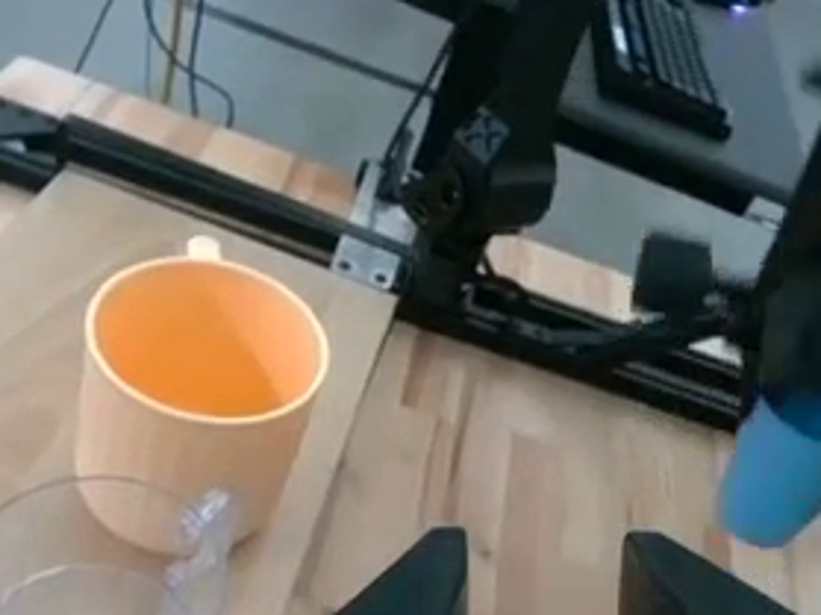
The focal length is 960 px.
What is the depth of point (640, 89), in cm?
102.7
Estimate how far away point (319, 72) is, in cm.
258.0
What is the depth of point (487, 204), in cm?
67.0
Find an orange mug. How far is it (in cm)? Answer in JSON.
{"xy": [207, 339], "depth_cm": 37.5}
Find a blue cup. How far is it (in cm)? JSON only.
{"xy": [801, 442], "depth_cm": 50.5}
